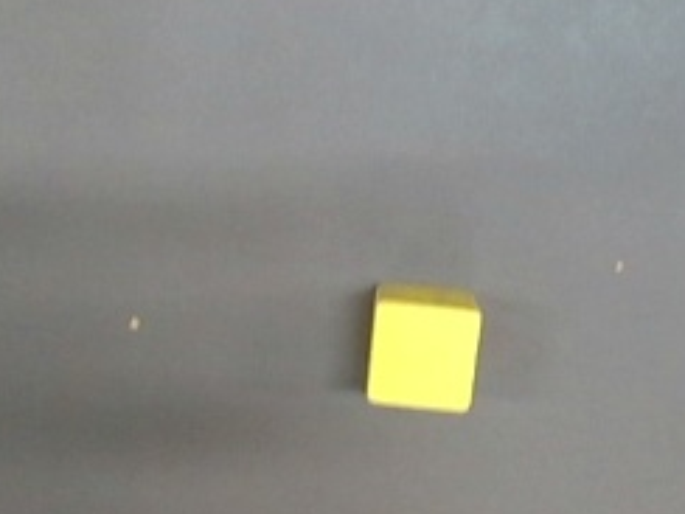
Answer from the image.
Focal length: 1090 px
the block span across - 5 cm.
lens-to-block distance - 51 cm.
